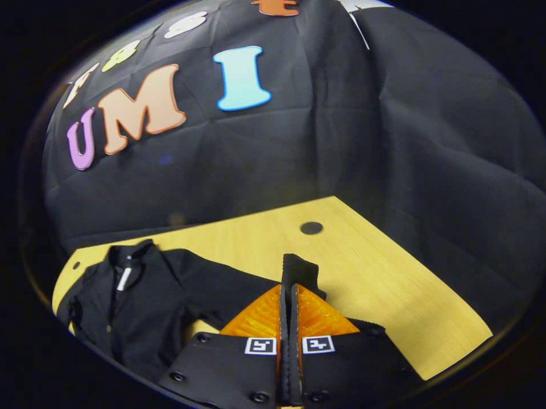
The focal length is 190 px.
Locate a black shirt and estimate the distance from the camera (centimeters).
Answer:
(151, 307), 20.6 centimeters

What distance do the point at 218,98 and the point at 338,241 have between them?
554 millimetres

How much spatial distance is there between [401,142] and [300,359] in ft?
2.551

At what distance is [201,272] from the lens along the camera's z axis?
0.296 m

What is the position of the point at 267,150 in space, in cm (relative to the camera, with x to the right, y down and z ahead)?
(-1.9, -18.9, 55.1)

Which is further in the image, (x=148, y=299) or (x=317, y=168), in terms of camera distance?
(x=317, y=168)

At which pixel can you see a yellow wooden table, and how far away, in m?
[379,284], 0.210 m

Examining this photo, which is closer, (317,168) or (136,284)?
(136,284)

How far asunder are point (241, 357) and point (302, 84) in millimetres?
667

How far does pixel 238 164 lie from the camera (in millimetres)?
560

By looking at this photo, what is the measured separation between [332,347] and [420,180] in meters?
0.731

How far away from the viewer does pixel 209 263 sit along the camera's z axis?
1.048 ft

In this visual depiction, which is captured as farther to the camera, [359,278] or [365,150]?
[365,150]

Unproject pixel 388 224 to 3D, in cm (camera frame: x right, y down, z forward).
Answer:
(51.5, 9.0, 72.3)

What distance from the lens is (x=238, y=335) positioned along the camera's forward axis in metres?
0.067

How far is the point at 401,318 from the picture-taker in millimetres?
144

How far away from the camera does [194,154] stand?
1.749 ft

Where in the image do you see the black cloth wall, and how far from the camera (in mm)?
[322, 142], 559 mm

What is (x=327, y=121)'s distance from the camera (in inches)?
21.00

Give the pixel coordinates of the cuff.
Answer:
[299,270]

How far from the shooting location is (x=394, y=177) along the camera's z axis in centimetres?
63.7
